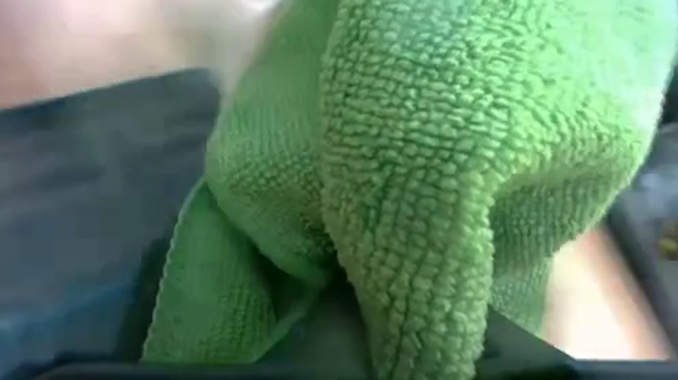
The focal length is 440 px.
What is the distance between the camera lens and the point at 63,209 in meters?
0.16

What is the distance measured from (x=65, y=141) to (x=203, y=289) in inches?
4.29

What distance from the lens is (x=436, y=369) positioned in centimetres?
6.3

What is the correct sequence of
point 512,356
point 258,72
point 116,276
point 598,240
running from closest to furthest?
point 512,356 → point 258,72 → point 116,276 → point 598,240

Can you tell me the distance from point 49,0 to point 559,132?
21.3cm

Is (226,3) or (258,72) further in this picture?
(226,3)

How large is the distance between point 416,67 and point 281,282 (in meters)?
0.05

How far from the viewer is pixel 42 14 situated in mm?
189

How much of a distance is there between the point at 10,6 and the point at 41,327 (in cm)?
13.1

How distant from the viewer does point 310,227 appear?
0.09m

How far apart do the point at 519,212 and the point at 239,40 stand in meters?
0.19

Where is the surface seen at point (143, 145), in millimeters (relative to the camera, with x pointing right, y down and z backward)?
(-78, -18, -181)

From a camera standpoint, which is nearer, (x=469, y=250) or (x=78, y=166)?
(x=469, y=250)

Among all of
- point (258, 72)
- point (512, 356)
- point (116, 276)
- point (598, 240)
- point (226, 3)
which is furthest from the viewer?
point (598, 240)

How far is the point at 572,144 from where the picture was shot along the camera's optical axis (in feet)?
0.23

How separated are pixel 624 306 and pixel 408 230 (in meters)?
0.34

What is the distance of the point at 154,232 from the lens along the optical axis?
170 millimetres

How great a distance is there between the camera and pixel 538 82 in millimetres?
70

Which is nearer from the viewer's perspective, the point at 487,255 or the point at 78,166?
the point at 487,255

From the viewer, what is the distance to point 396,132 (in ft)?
0.22

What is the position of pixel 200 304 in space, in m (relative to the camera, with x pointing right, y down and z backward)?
(-0.029, 0.024, -0.095)

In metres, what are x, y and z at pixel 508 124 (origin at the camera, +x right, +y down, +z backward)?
(0.026, -0.010, -0.067)

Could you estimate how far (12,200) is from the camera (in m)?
0.15
